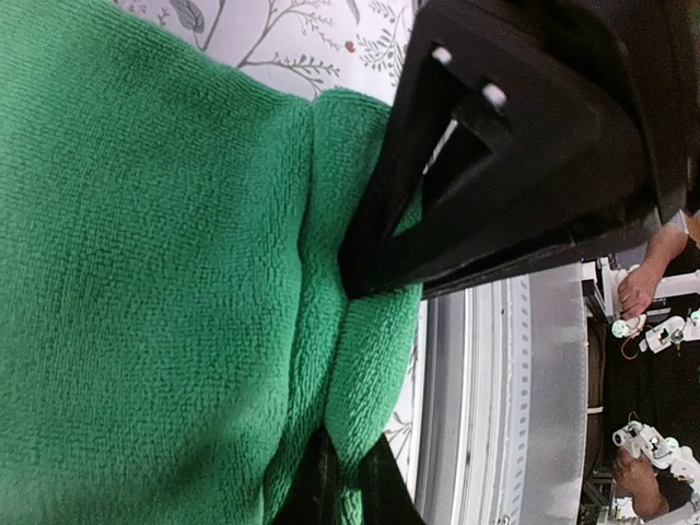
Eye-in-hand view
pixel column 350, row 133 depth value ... 10.0 centimeters
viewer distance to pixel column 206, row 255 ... 8.1 centimeters
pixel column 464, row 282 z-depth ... 9.2 centimeters
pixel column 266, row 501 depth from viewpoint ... 7.9 centimeters
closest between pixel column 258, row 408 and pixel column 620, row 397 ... pixel column 258, row 408
